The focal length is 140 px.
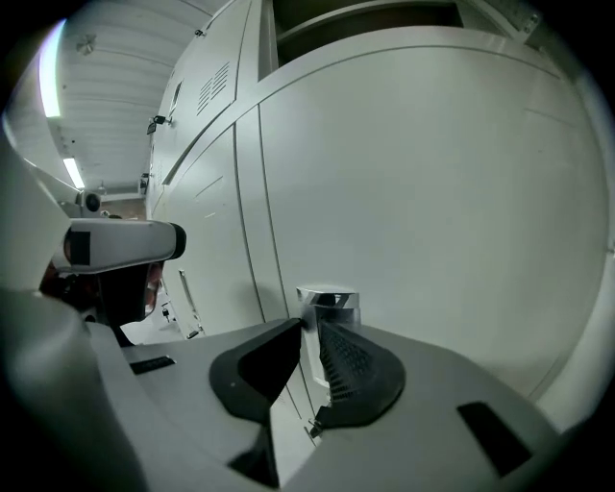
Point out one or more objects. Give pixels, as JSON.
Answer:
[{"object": "grey locker door", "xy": [432, 193]}, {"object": "narrow door post", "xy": [260, 222]}]

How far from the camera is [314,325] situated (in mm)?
100
